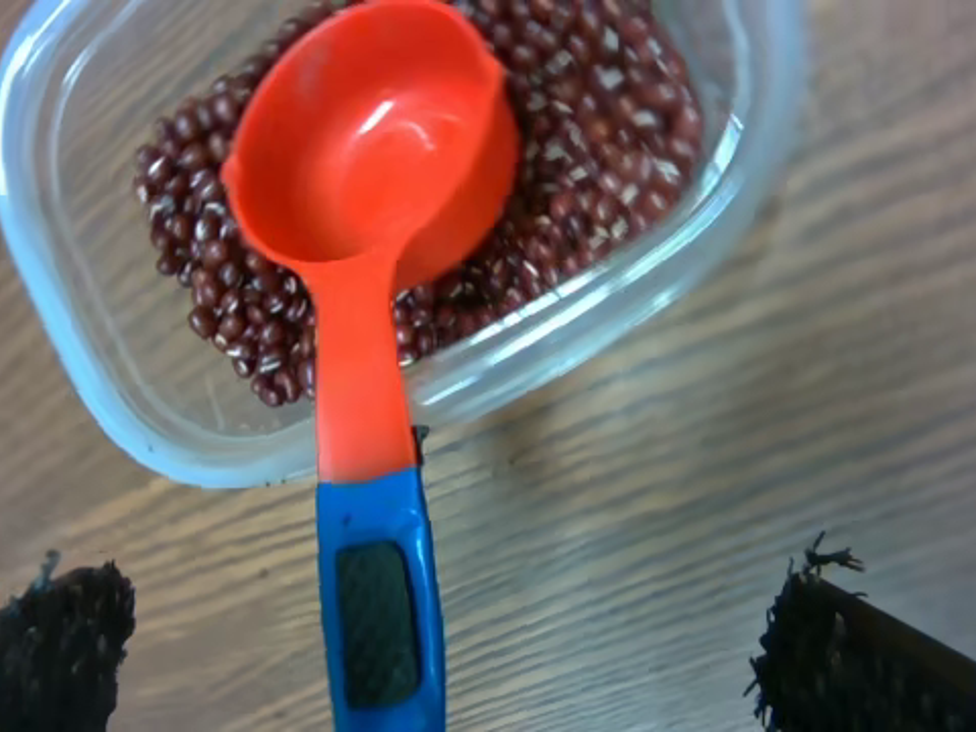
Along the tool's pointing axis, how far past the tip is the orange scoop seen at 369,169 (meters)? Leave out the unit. 0.099
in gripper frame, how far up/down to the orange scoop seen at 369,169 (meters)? up 0.046
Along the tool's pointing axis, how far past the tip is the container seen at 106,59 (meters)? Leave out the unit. 0.092
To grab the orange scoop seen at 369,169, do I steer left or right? left
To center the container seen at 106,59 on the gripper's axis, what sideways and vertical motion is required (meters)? left 0.080, then up 0.072
